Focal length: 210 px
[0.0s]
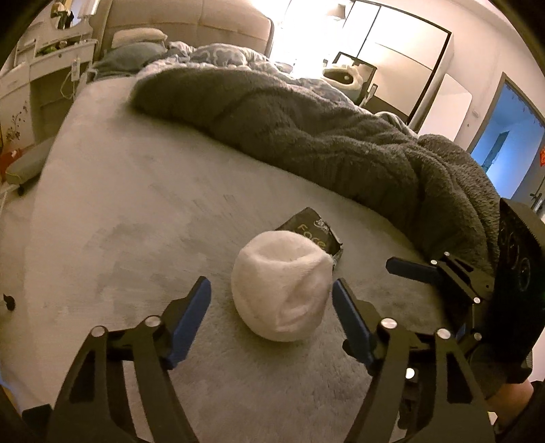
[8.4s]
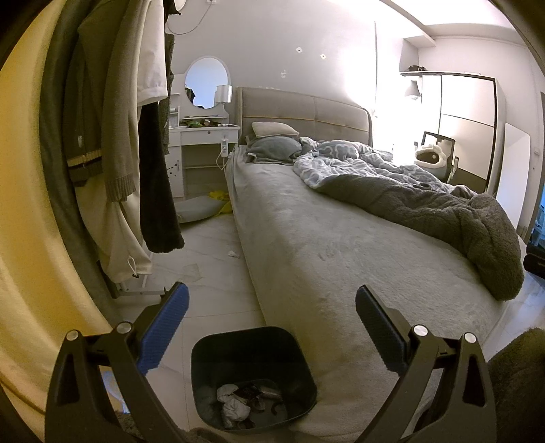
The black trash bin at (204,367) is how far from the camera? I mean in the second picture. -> 36.7 cm
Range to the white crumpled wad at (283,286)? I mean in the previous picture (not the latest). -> 10.5 cm
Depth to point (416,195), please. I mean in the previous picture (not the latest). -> 23.1 cm
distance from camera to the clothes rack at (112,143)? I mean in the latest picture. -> 29.6 cm
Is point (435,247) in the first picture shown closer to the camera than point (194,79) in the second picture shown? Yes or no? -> yes
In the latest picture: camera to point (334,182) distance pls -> 68.3 cm
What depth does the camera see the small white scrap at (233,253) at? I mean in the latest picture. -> 113.4 cm
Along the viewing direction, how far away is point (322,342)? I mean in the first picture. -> 13.3 cm
